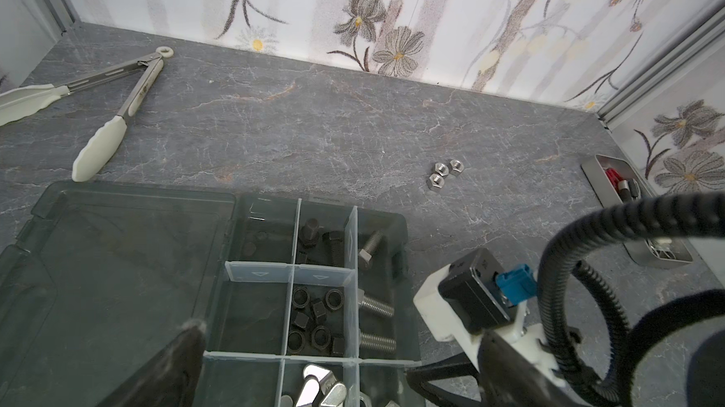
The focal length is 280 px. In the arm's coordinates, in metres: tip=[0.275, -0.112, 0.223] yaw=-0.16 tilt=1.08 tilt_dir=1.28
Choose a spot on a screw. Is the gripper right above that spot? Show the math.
Screw: at (370, 304)
Spot straight below the gripper: (284, 373)
Offset right in the picture ~ 0.087 m
Offset up in the picture ~ 0.059 m
Picture right, in the arm's axes = (cos(yaw), sin(yaw)) = (cos(-0.16), sin(-0.16)) = (0.987, -0.159)
Picture up, in the arm's axes = (-sin(yaw), cos(yaw)) = (0.159, 0.987)
Move = offset right * picture right + offset up * picture up = 0.087 * (0.987, -0.159) + 0.059 * (0.159, 0.987) = (0.095, 0.044) m
Target = tip + move = (0.275, -0.112) + (0.095, 0.044) = (0.370, -0.068) m
Length of the move = sqrt(0.095**2 + 0.044**2) = 0.105 m
Lined up (within 0.02 m)? 0.105 >= 0.02, so no
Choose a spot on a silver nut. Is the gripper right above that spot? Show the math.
Silver nut: at (436, 180)
Spot straight below the gripper: (284, 373)
Offset right in the picture ~ 0.216 m
Offset up in the picture ~ 0.243 m
Picture right, in the arm's axes = (cos(yaw), sin(yaw)) = (cos(-0.16), sin(-0.16)) = (0.987, -0.159)
Picture up, in the arm's axes = (-sin(yaw), cos(yaw)) = (0.159, 0.987)
Move = offset right * picture right + offset up * picture up = 0.216 * (0.987, -0.159) + 0.243 * (0.159, 0.987) = (0.252, 0.205) m
Target = tip + move = (0.275, -0.112) + (0.252, 0.205) = (0.527, 0.093) m
Length of the move = sqrt(0.252**2 + 0.205**2) = 0.325 m
Lined up (within 0.02 m)? 0.325 >= 0.02, so no
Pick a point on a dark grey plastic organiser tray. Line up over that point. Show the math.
Dark grey plastic organiser tray: at (121, 263)
Spot straight below the gripper: (284, 373)
Offset right in the picture ~ -0.178 m
Offset up in the picture ~ 0.091 m
Picture right, in the arm's axes = (cos(yaw), sin(yaw)) = (cos(-0.16), sin(-0.16)) = (0.987, -0.159)
Picture up, in the arm's axes = (-sin(yaw), cos(yaw)) = (0.159, 0.987)
Move = offset right * picture right + offset up * picture up = -0.178 * (0.987, -0.159) + 0.091 * (0.159, 0.987) = (-0.161, 0.118) m
Target = tip + move = (0.275, -0.112) + (-0.161, 0.118) = (0.114, 0.006) m
Length of the move = sqrt((-0.161)**2 + 0.118**2) = 0.200 m
Lined up already (within 0.02 m)? 0.200 >= 0.02, so no
